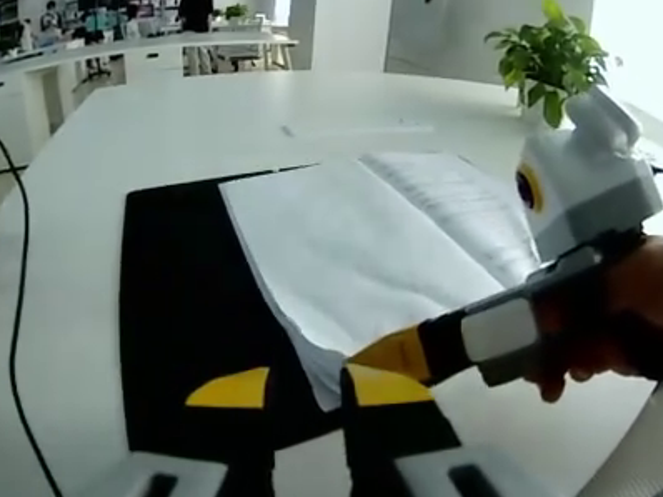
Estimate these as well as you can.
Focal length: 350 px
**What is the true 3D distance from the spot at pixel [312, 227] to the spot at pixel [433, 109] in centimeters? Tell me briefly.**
Straight line: 63.0 cm.

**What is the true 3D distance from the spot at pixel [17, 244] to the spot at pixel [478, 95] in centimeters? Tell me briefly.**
Straight line: 130.1 cm.

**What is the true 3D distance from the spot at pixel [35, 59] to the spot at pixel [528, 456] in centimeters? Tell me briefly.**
Straight line: 339.1 cm.

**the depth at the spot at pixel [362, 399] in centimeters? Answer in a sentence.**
I'd say 8.9 cm.

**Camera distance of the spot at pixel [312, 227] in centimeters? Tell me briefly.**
33.7 cm from the camera.

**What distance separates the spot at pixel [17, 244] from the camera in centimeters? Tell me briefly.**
Somewhere near 26.1 cm.

